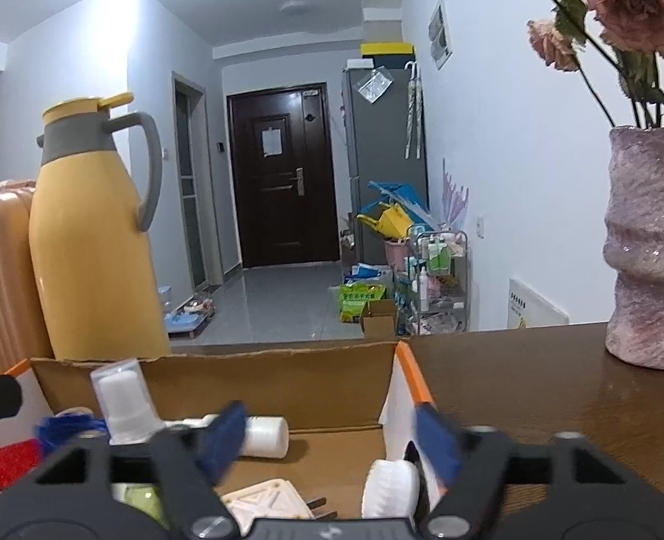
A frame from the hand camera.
(1) Estimate how far from the lens the surface at column 479, row 52 is.
Solution: Approx. 1.35 m.
(2) Tell me the distance between the camera and the brown table at pixel column 602, row 411.
Solution: Approx. 0.26 m.
(3) How far does the surface at column 168, row 87 sit from the surface at column 168, row 26?
Solution: Approx. 0.63 m.
